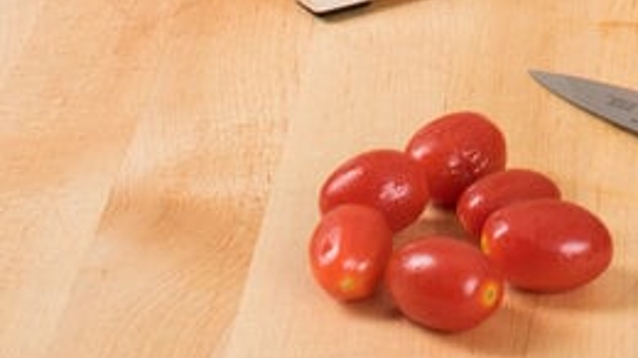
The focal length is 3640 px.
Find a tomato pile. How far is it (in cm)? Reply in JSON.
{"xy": [462, 258], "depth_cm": 101.5}
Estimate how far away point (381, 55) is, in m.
1.160
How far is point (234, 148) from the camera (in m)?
1.104
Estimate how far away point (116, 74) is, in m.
1.143
